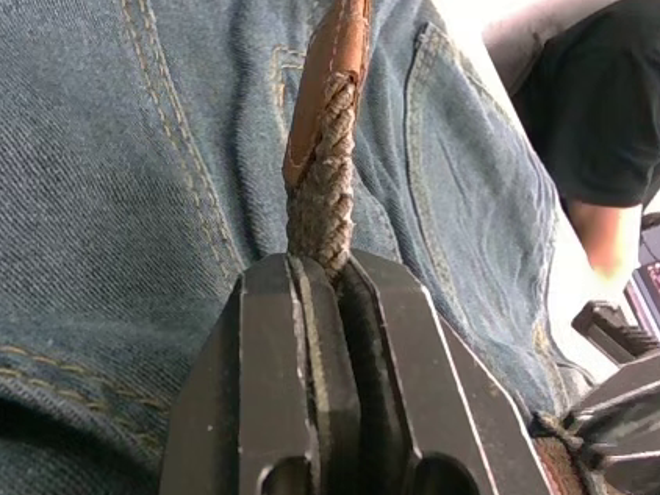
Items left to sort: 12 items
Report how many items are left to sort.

12 items

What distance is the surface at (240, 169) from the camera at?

The camera is 157 mm from the surface at (240, 169).

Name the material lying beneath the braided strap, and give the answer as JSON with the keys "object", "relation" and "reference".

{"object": "denim", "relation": "under", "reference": "braided strap"}

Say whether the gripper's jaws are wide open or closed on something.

Closed on something

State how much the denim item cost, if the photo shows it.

Can't tell from the photo

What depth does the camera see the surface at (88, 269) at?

The camera is 106 mm from the surface at (88, 269).

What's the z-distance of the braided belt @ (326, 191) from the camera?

Its depth is about 92 mm.

